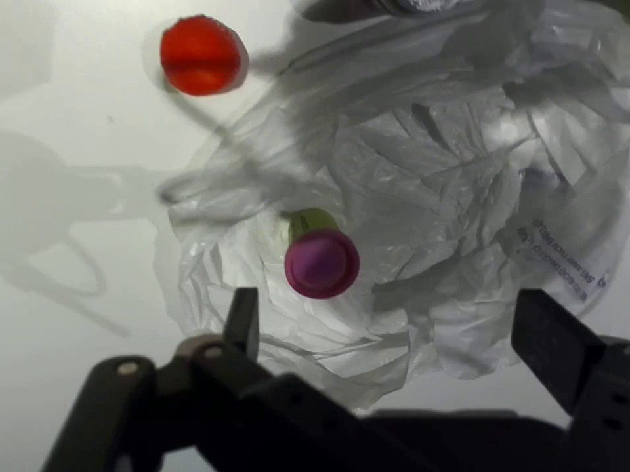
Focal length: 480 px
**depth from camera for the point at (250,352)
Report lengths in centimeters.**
13.4cm

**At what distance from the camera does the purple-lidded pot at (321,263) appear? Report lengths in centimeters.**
32.0cm

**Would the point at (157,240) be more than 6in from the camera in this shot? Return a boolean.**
true

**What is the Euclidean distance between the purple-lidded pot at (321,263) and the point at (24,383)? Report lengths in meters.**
0.294m

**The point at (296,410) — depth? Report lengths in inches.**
3.5in

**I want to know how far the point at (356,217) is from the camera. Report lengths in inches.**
14.1in

